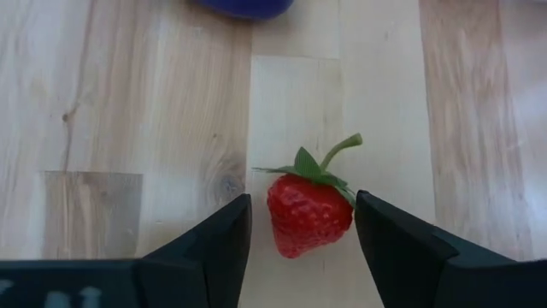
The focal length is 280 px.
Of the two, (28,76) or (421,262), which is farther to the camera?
(28,76)

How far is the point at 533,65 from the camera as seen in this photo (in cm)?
14.5

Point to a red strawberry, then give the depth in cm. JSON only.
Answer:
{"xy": [309, 216], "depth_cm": 9.2}

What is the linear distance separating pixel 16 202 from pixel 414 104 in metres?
0.180

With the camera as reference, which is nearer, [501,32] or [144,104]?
[144,104]

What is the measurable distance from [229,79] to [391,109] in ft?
0.259

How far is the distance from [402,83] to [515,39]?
0.071 meters

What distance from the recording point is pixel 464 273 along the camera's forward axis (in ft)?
0.168

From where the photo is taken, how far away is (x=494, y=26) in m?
0.147

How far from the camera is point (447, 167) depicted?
0.130 meters

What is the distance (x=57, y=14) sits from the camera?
12.8cm

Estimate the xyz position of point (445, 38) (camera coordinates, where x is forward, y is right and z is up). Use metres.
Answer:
(0.143, 0.089, 0.062)

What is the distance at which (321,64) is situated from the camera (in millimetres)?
135

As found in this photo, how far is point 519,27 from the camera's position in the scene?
148 mm

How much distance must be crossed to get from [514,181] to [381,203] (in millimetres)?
87

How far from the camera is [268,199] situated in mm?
102

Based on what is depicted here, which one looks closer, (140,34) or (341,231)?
(341,231)

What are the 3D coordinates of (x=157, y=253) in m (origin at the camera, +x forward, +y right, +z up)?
(0.062, -0.027, -0.022)
